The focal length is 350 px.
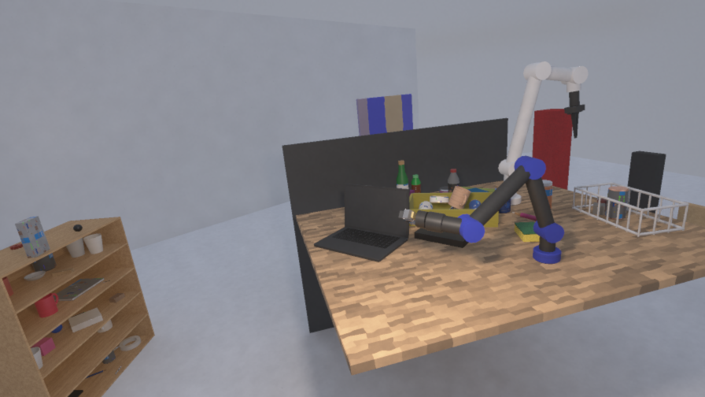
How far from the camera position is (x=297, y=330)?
2235mm

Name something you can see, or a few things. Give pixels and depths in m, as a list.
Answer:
- mug (459, 197): 1.528 m
- laptop (370, 222): 1.479 m
- can (617, 196): 1.370 m
- sponge (526, 231): 1.276 m

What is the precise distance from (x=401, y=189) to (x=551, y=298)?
0.63 m

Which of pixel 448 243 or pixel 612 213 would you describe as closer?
pixel 448 243

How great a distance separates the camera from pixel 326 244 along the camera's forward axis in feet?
4.58

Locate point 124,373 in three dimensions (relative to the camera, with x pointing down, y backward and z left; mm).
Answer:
(997, -2001, 1297)

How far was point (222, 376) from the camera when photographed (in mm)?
1907

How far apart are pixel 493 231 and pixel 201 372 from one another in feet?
5.65

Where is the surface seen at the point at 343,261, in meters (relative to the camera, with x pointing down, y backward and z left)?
(0.225, -1.266, 0.033)

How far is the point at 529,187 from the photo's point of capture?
41.93 inches

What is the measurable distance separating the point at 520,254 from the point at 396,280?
449 millimetres

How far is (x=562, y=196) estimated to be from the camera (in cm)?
172.6

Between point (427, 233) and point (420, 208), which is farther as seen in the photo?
point (420, 208)

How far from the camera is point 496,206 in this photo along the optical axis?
0.98m

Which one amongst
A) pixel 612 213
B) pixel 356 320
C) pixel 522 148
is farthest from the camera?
pixel 522 148

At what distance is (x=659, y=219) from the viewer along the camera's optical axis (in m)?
1.33

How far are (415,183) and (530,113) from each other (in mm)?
644

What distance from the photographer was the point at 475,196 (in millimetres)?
1665
